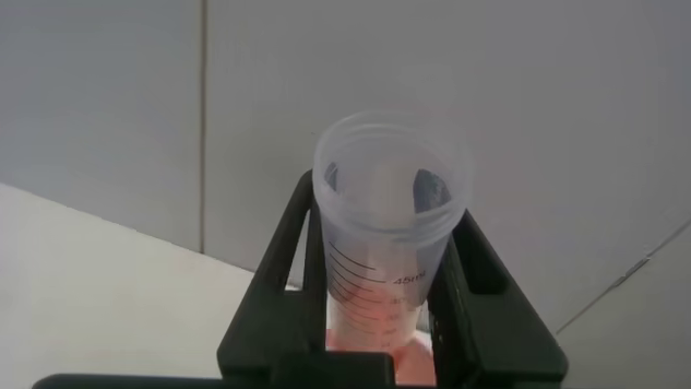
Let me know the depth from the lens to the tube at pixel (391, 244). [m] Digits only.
0.084
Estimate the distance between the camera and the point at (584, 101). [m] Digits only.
0.235
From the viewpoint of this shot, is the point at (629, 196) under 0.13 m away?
no
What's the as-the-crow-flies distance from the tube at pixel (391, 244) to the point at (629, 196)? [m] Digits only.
0.275
